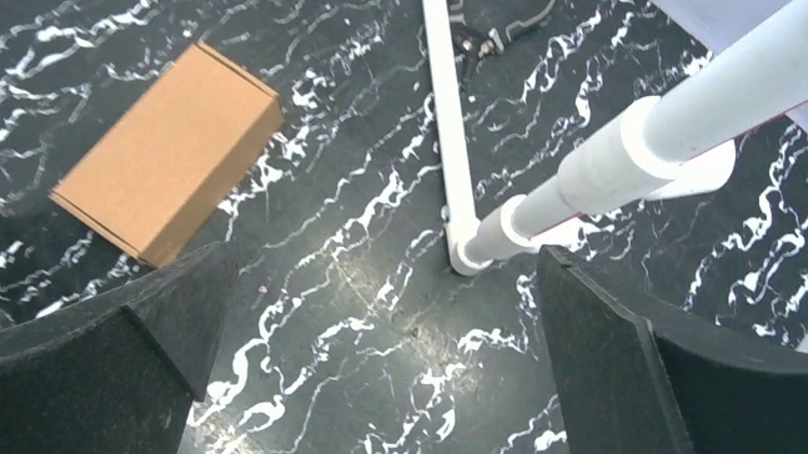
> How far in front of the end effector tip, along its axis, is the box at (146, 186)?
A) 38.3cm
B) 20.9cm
B
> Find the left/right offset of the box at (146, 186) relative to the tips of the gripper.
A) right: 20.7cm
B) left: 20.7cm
B
